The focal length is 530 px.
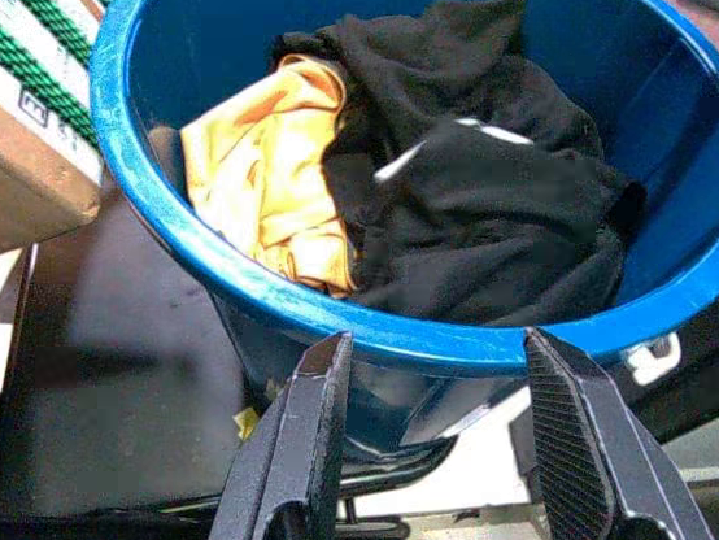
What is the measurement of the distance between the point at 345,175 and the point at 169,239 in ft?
0.492

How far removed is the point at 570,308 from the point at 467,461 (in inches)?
24.30

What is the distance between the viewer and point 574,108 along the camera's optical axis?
1.063ft

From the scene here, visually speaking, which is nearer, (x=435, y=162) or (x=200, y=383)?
(x=435, y=162)

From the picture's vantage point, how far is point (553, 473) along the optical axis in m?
0.087

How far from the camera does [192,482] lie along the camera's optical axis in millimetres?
410

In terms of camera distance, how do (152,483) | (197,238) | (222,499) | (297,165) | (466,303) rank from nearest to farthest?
(222,499) → (197,238) → (466,303) → (297,165) → (152,483)

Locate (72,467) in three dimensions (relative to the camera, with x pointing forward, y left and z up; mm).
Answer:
(401, 216, -150)

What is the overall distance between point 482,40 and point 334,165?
11.1 centimetres

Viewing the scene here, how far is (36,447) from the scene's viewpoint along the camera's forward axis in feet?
1.332

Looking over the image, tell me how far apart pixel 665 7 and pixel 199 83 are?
0.278m

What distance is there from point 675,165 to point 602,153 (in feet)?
0.154

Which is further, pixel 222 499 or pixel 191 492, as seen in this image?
pixel 191 492

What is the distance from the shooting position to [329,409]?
0.272 ft

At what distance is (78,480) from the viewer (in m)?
0.397

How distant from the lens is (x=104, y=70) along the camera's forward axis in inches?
8.39

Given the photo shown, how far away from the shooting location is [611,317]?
183mm

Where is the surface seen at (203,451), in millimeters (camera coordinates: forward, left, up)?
(424, 125, -145)

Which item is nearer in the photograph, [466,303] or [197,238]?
[197,238]

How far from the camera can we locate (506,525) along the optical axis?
31.92 inches

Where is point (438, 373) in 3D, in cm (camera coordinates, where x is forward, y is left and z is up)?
(16.4, -2.5, -3.2)

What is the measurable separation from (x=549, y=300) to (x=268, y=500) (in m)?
0.226

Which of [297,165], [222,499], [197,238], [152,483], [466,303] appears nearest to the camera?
[222,499]
